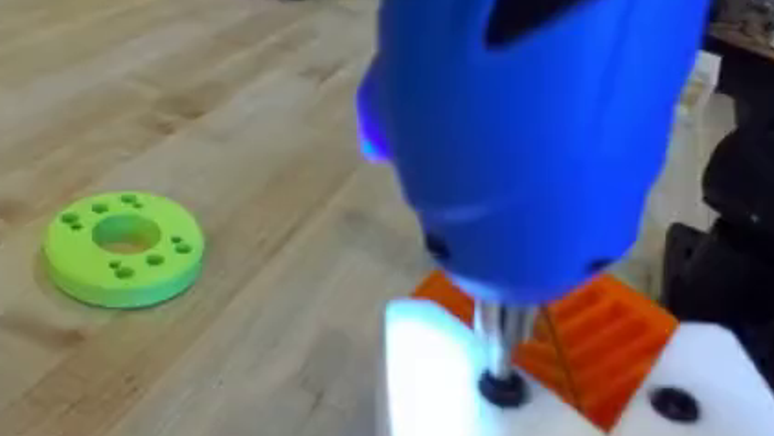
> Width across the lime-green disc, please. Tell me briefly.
86mm or so.
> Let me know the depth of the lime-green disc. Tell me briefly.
Depth: 405mm.
